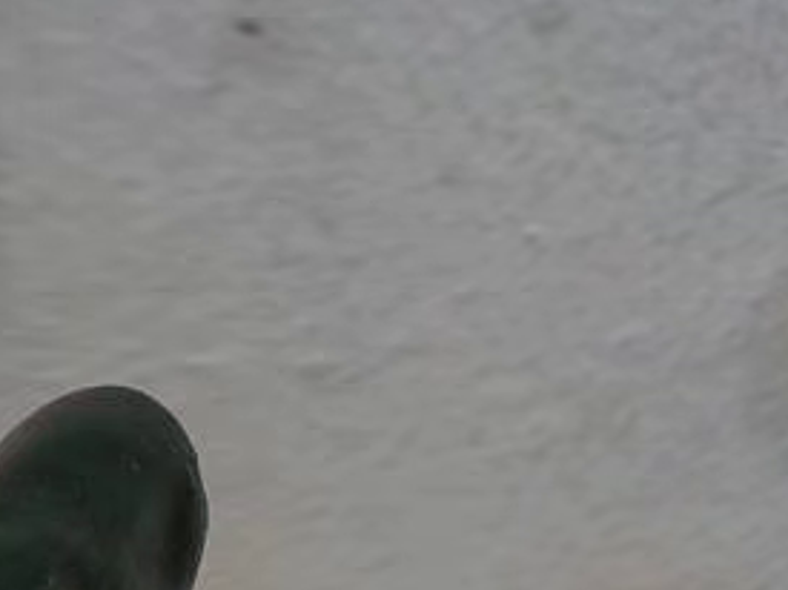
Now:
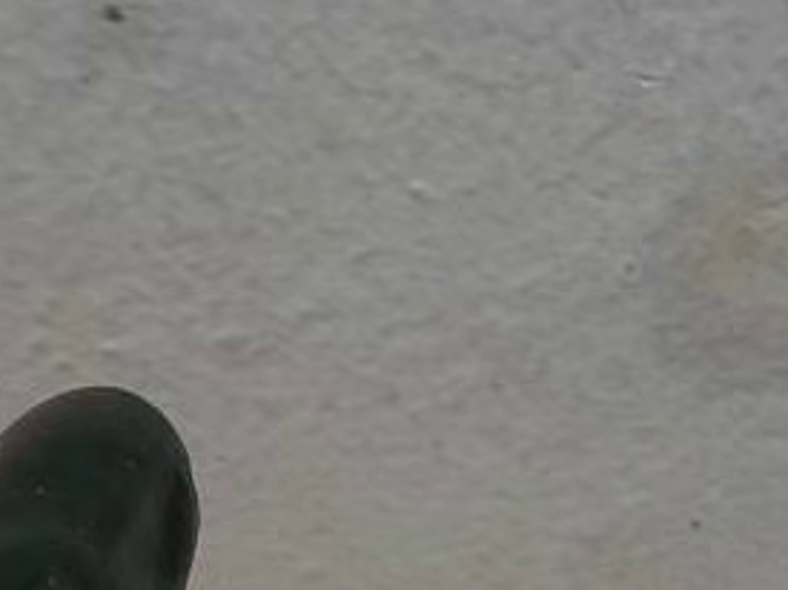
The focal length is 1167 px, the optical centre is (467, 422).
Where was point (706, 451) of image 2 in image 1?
[777, 521]
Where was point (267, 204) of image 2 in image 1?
[378, 235]
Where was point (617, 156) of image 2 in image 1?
[736, 219]
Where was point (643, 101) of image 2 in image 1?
[770, 167]
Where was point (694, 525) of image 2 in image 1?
out of view
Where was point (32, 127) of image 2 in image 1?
[151, 134]
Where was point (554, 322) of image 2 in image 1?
[647, 379]
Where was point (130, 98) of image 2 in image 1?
[255, 115]
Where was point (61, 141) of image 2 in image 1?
[178, 151]
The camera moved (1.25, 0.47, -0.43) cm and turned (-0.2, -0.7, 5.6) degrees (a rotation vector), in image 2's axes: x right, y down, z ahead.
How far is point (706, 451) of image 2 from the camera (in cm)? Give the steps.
Match in image 1: (777, 521)
Lens distortion: small
Without the rotation = (777, 521) rotated by (0.2, 0.7, -5.6) degrees = (800, 486)
Parallax in x = 800 − 706 = 94 px
Pixels from centre = 800 − 467 = 333 px
Depth = (focal length × move right − pixels from centre × move ahead) / parallax = (1167 × 1.25 − 333 × (-0.43)) / 94 = (1458.75 − (-143.19)) / 94 = 1601.94 / 94 = 17.0 cm
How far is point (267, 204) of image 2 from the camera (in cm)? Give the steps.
Match in image 1: (378, 235)
Lens distortion: small
Without the rotation = (378, 235) rotated by (0.2, 0.7, -5.6) degrees = (374, 240)
Parallax in x = 374 − 267 = 107 px
Pixels from centre = 374 − 467 = -93 px
Depth = (focal length × move right − pixels from centre × move ahead) / parallax = (1167 × 1.25 − (-93) × (-0.43)) / 107 = (1458.75 − 39.99) / 107 = 1418.76 / 107 = 13.3 cm
